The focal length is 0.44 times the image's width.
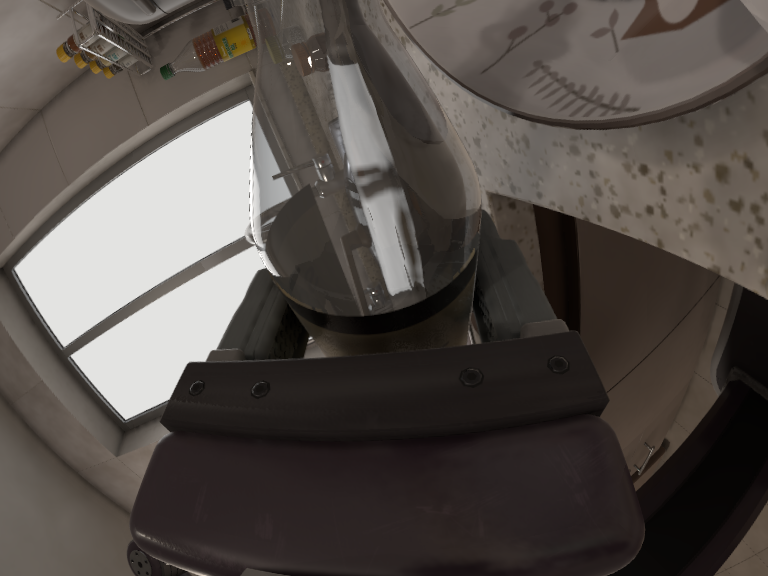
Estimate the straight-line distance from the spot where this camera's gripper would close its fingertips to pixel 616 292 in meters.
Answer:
0.37

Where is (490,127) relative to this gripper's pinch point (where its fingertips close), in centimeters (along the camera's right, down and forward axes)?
(6.4, -8.0, 3.3)

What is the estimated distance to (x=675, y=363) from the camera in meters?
0.57

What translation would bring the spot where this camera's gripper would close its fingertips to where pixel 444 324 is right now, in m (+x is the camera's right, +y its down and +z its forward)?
(0.016, 0.030, -0.057)

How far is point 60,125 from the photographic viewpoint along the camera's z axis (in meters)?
0.52

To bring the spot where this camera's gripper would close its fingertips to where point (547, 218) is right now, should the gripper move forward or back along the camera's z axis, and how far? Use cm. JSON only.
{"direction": "forward", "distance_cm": 15.3}

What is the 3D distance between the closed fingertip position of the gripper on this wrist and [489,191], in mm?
117

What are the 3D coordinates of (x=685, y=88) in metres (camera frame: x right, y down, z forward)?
(0.053, -0.035, 0.034)

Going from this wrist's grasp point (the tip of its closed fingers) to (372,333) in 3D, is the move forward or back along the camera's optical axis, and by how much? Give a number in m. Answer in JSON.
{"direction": "back", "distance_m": 0.066}

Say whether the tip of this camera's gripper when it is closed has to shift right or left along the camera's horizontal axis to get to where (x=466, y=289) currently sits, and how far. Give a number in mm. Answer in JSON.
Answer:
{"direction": "right", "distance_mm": 22}

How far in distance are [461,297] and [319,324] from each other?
40mm

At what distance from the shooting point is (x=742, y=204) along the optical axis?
6.1 centimetres

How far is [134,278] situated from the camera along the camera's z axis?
3.008 ft

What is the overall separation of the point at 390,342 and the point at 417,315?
0.042 feet

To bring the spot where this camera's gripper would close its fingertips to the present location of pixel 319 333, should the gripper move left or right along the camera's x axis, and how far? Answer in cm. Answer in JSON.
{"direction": "left", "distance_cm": 2.1}

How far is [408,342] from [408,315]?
0.01 metres

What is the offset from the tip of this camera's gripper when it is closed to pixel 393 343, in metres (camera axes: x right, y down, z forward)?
(0.001, 0.035, -0.060)

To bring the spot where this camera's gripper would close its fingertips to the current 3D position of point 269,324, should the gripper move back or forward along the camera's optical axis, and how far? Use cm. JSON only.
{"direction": "back", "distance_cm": 5.3}

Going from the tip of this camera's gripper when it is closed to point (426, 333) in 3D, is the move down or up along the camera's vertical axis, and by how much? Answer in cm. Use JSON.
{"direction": "down", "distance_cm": 3.2}

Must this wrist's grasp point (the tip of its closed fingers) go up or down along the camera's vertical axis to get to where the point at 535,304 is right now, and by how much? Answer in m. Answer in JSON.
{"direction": "down", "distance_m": 0.024}
